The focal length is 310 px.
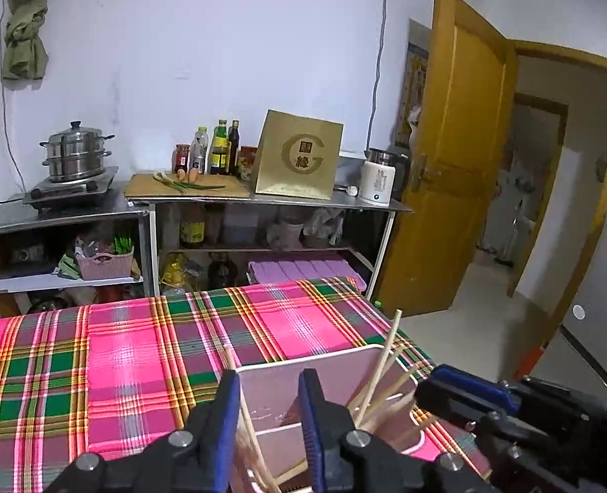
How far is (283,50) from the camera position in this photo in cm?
131.6

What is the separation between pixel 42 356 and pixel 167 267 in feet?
3.601

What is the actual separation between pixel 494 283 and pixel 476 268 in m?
0.307

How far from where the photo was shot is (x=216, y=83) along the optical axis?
1.269m

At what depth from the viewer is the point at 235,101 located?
1.340 m

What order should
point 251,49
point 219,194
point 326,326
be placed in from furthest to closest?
point 251,49 > point 219,194 > point 326,326

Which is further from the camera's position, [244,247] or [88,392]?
[244,247]

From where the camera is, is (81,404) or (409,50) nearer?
(81,404)

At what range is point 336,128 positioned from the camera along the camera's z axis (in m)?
1.110

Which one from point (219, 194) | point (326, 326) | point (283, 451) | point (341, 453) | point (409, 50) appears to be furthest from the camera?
point (409, 50)

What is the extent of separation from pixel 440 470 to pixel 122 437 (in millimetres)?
331

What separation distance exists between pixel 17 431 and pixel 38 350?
0.480ft

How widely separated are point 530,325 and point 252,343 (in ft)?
9.165

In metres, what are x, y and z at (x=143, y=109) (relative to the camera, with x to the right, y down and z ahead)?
(-0.690, -0.655, 1.181)

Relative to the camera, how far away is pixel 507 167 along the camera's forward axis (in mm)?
3081

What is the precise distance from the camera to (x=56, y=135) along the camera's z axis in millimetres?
814

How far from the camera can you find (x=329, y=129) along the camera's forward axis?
1.096 metres

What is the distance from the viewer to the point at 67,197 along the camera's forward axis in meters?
0.815

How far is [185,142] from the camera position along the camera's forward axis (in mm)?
1326

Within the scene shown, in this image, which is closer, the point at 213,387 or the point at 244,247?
the point at 213,387

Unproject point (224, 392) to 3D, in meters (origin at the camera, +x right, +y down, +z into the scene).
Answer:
(-0.026, 0.050, 0.095)

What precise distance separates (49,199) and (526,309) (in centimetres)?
356.0

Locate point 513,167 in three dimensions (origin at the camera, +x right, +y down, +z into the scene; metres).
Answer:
(2.574, -1.068, 3.117)
